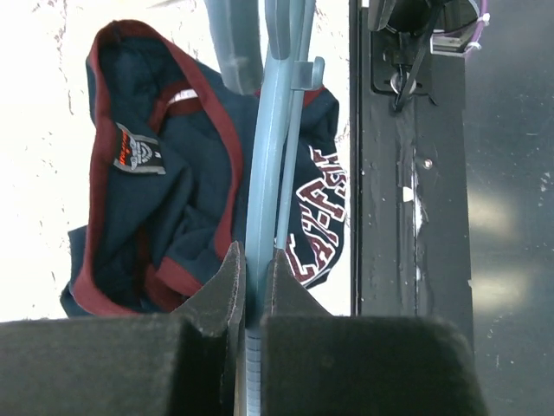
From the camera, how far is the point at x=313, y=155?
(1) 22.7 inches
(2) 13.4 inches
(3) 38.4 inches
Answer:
2
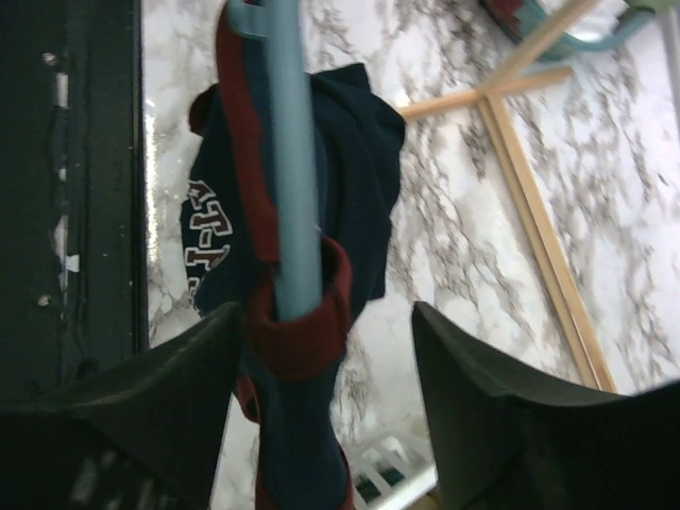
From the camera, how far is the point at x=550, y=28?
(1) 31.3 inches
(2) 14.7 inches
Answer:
2
